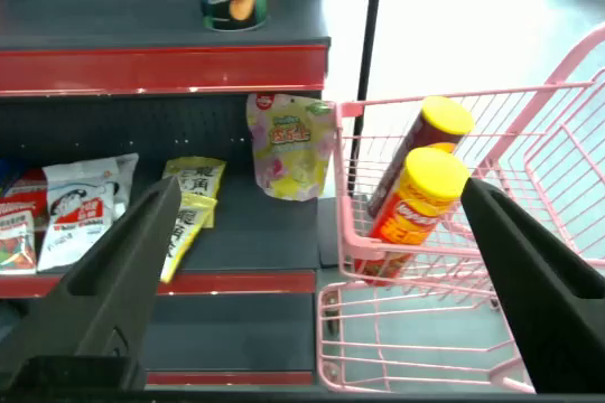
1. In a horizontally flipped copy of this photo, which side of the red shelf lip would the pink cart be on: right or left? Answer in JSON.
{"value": "left"}
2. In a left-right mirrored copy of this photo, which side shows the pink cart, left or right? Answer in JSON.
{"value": "left"}
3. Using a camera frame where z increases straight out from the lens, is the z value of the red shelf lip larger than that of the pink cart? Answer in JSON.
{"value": "no"}
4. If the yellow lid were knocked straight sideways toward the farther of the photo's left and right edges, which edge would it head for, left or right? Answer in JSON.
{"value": "left"}
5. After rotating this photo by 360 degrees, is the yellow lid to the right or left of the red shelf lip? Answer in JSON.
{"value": "right"}
